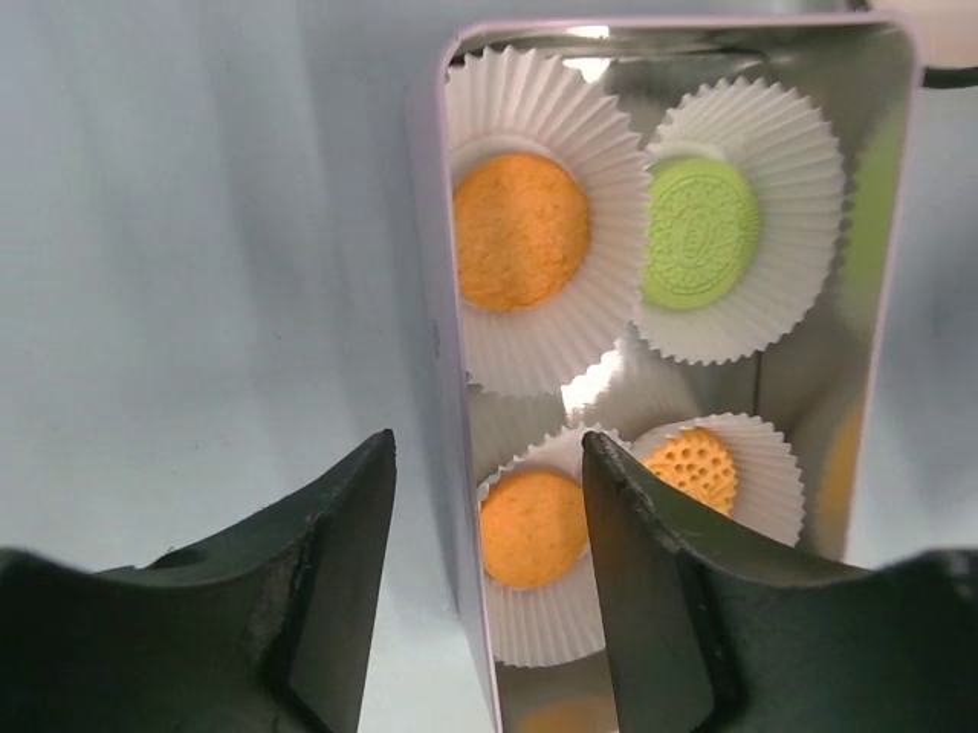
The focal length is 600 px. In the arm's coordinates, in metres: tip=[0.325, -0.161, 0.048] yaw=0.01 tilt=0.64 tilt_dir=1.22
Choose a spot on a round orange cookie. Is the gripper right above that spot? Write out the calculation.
Round orange cookie: at (521, 206)
Going straight down, the gripper lands at: (455, 394)
Error right in the image ≈ 0.017 m
Error up in the image ≈ 0.057 m
Image right, in the arm's axes = (cos(yaw), sin(yaw)) = (cos(0.01), sin(0.01)) = (1.000, 0.010)
Image up, in the arm's axes = (-sin(yaw), cos(yaw)) = (-0.010, 1.000)
Move = error right × image right + error up × image up = 0.017 × (1.000, 0.010) + 0.057 × (-0.010, 1.000) = (0.016, 0.057) m
Goal = tip + move = (0.325, -0.161) + (0.016, 0.057) = (0.341, -0.104) m
Length of the move = √(0.016² + 0.057²) = 0.059 m
Lined up (within 0.02 m)? 0.059 ≥ 0.02, so no
